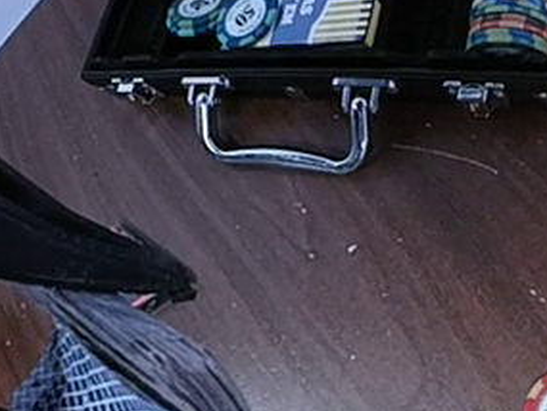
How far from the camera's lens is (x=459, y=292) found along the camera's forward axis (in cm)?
27.7

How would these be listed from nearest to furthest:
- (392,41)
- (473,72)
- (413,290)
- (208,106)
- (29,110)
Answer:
(473,72) < (413,290) < (392,41) < (208,106) < (29,110)

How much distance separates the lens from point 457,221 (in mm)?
286

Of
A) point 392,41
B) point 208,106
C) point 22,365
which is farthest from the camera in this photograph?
point 22,365

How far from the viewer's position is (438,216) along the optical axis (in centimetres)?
29.2

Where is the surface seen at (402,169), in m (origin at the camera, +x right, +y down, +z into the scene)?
(0.061, -0.017, 0.308)

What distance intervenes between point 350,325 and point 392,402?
4.2 cm

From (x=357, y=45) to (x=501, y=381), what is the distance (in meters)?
0.17

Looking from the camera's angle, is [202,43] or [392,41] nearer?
[392,41]

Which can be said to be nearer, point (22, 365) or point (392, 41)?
point (392, 41)

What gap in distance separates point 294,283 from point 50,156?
0.22m

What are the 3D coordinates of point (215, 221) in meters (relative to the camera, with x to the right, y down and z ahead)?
(-0.031, 0.009, 0.354)

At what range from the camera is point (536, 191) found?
0.27 metres

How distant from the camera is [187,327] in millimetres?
344

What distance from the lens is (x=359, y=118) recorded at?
0.30 meters

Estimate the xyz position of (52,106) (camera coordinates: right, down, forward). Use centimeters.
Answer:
(-16.3, -7.2, 46.0)

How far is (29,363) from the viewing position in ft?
1.30

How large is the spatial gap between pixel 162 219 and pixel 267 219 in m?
0.07

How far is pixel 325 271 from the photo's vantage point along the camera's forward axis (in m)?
0.31

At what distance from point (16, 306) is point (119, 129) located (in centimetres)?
14.0

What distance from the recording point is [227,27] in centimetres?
35.3

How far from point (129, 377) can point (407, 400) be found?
0.20 meters
